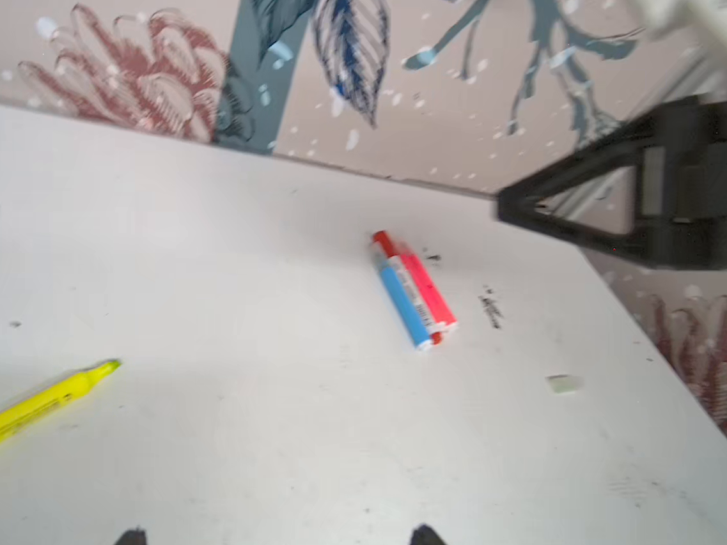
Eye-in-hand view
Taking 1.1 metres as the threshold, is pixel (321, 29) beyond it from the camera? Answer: Nope
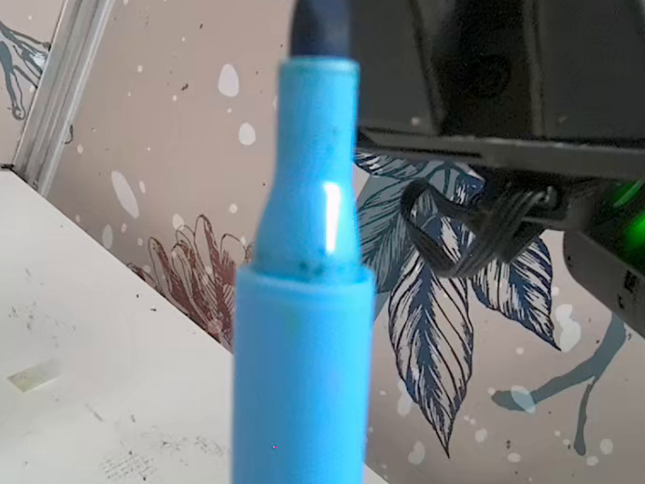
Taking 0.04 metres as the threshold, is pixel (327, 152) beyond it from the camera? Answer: Yep
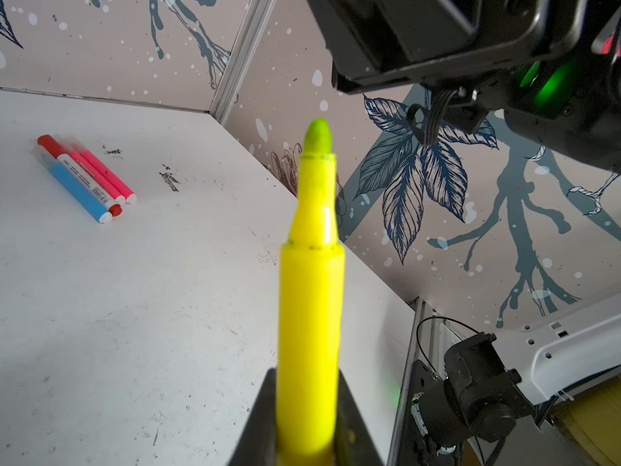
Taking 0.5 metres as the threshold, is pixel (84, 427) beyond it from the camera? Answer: Nope
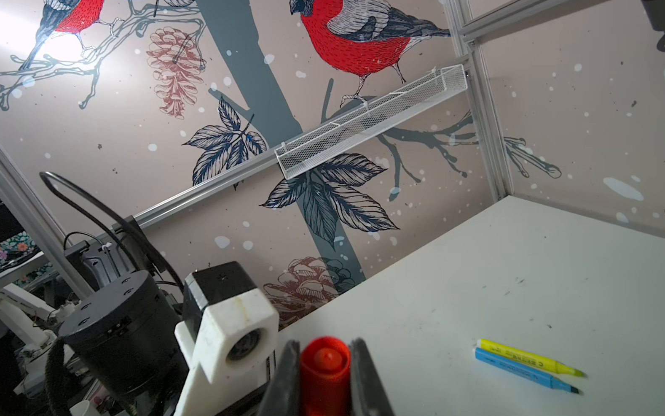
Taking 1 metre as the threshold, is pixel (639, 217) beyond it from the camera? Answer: Nope
